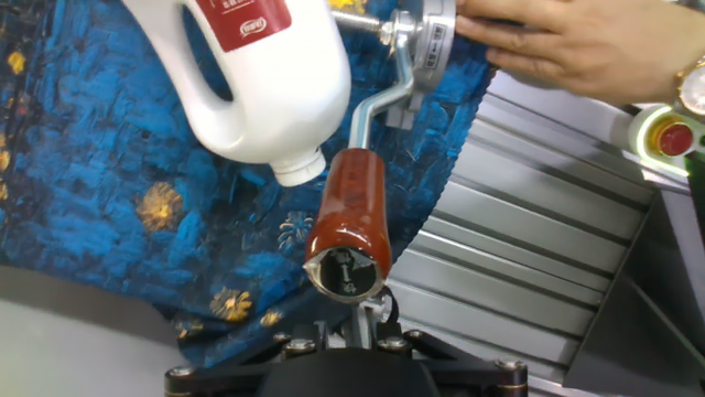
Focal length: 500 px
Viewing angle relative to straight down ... 22°
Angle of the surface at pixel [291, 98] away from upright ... 76°
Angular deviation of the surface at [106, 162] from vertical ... 87°
